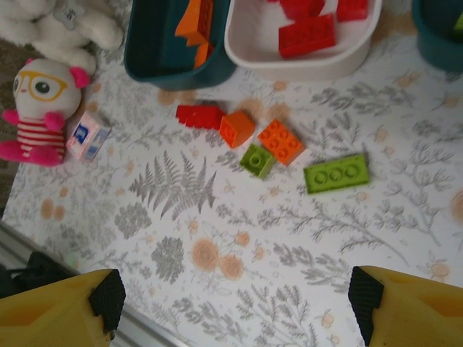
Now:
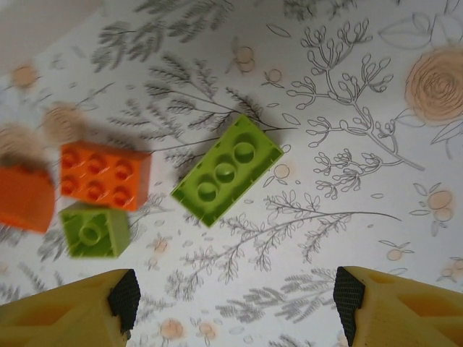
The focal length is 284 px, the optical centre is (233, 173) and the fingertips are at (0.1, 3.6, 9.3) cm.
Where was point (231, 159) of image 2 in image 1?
[342, 172]
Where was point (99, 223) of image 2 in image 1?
[263, 158]
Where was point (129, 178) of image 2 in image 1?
[292, 148]
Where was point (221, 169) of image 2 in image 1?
[333, 174]
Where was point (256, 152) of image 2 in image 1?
[356, 176]
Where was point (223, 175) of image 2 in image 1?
[332, 177]
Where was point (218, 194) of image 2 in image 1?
[323, 184]
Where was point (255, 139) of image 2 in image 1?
[360, 170]
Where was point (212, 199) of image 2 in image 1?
[319, 184]
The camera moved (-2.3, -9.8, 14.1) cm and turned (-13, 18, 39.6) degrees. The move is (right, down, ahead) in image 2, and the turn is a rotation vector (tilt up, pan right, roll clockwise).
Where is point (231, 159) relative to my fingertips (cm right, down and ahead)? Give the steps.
In image 1: (342, 172)
Lens distortion: small
Corrected for the turn = (342, 172) rotated by (13, -18, -39.6) degrees = (210, 73)
Shift in y = 73 - 159 = -86 px
Pixels from centre = 73 - 173 = -100 px
Depth = (focal length * move down - pixels from centre * move ahead) / shift = (284 * (-9.8) - (-100) * 14.1) / (-86) = (-2783.2 - (-1410)) / (-86) = -1373.2 / (-86) = 16.0 cm
Right of the camera = (x - centre x) * depth / focal length = (231 - 233) * 16.0 / 284 = -0.1 cm
Down from the camera = (y - centre y) * depth / focal length = (159 - 173) * 16.0 / 284 = -0.8 cm
From the fingertips = (right, down, depth) - fingertips = (-0.1, -0.8, 16.0) - (0.1, 3.6, 9.3) = (-0.2, -4.4, 6.7) cm
Would the fingertips close on that exact spot? no
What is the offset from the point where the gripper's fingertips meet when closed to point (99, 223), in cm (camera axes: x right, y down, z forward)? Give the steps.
In image 1: (263, 158)
Lens distortion: small
Corrected for the turn = (263, 158) rotated by (13, -18, -39.6) degrees = (138, 109)
Shift in y = 109 - 223 = -114 px
Pixels from centre = 109 - 173 = -64 px
Depth = (focal length * move down - pixels from centre * move ahead) / shift = (284 * (-9.8) - (-64) * 14.1) / (-114) = (-2783.2 - (-902.4)) / (-114) = -1880.8 / (-114) = 16.5 cm
Right of the camera = (x - centre x) * depth / focal length = (99 - 233) * 16.5 / 284 = -7.8 cm
Down from the camera = (y - centre y) * depth / focal length = (223 - 173) * 16.5 / 284 = 2.9 cm
From the fingertips = (right, down, depth) - fingertips = (-7.8, 2.9, 16.5) - (0.1, 3.6, 9.3) = (-7.9, -0.7, 7.2) cm
Would the fingertips close on that exact spot? no
